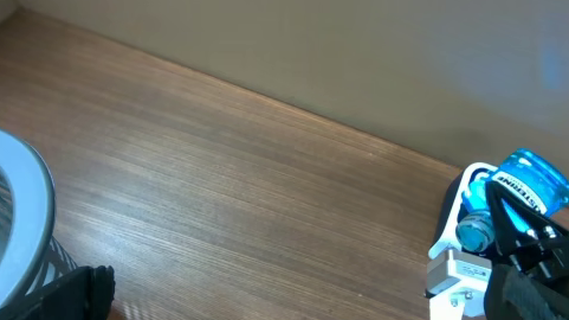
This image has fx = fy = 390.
How far forward, along the gripper's axis, is the blue liquid bottle at (527, 174) from the tips of the jaws?
[1] 27cm [2] 55cm [3] 7cm [4] 14cm
-> 1
Tell me the sideways distance I'd have to cover to line up with the blue liquid bottle at (527, 174).
[1] right by 24cm [2] left by 24cm
-> 1
